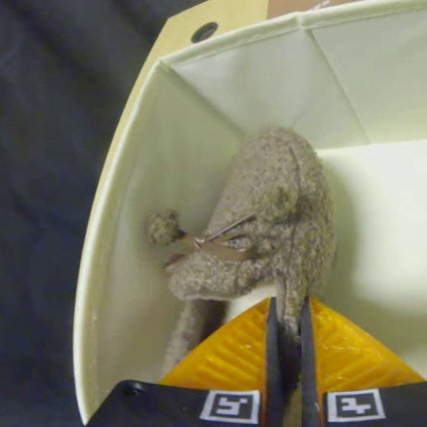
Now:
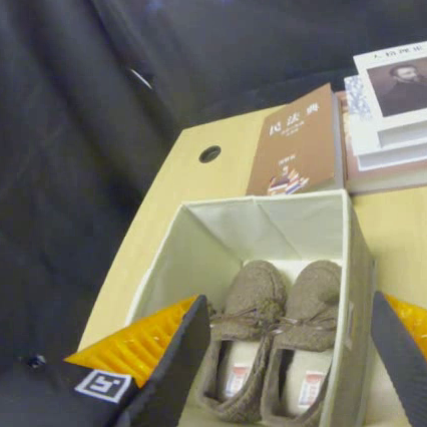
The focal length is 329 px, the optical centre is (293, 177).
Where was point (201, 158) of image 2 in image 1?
[194, 39]
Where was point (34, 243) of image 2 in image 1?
[6, 189]
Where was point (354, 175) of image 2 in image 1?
hidden
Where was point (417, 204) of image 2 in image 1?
out of view
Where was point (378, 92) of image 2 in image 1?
out of view
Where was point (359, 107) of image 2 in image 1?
out of view
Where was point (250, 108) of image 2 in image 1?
out of view
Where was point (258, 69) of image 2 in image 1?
out of view
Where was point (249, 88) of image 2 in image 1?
out of view
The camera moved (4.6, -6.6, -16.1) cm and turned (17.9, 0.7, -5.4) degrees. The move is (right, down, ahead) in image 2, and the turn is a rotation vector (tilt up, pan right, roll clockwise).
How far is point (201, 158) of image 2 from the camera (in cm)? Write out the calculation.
Same point in image 1: (194, 39)
Lens distortion: too large to triangulate
Depth by eye ≈ 73.3 cm
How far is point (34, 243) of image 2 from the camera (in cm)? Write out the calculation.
Same point in image 1: (6, 189)
Lens distortion: too large to triangulate
Depth by eye ≈ 58.0 cm
